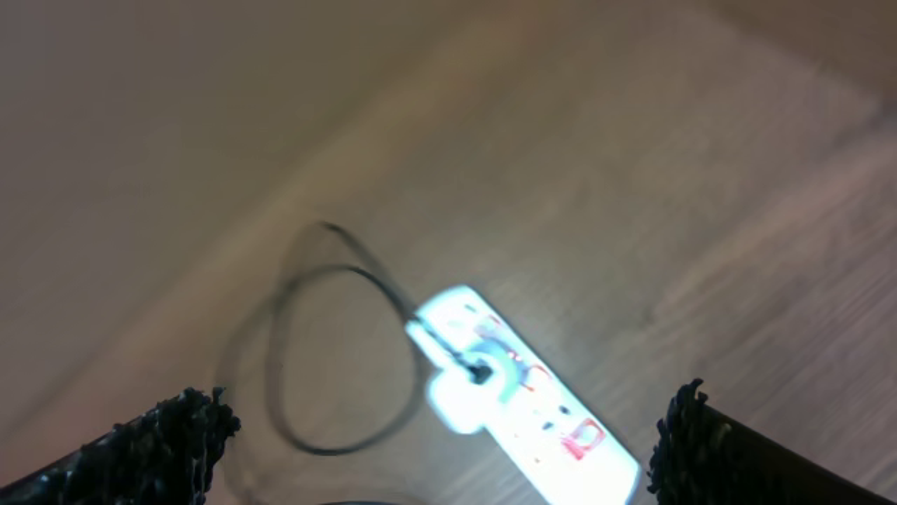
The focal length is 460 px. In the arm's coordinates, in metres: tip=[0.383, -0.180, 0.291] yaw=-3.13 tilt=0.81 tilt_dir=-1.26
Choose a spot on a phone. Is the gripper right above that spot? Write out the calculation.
Phone: pixel (580, 469)
Going straight down, the gripper lands at: (550, 413)
Offset right in the image ≈ 0.019 m
Offset up in the image ≈ -0.038 m
Image right, in the arm's axes = (cos(yaw), sin(yaw)) = (cos(-3.13), sin(-3.13)) = (-1.000, -0.012)
Image up, in the arm's axes = (-sin(yaw), cos(yaw)) = (0.012, -1.000)
Move = offset right × image right + offset up × image up = 0.019 × (-1.000, -0.012) + (-0.038) × (0.012, -1.000) = (-0.019, 0.038) m
New position = tip + move = (0.383, -0.180) + (-0.019, 0.038) = (0.364, -0.142) m
Length of the move = √((-0.019)² + 0.038²) = 0.042 m
Lined up (within 0.02 m)? 0.042 ≥ 0.02, so no
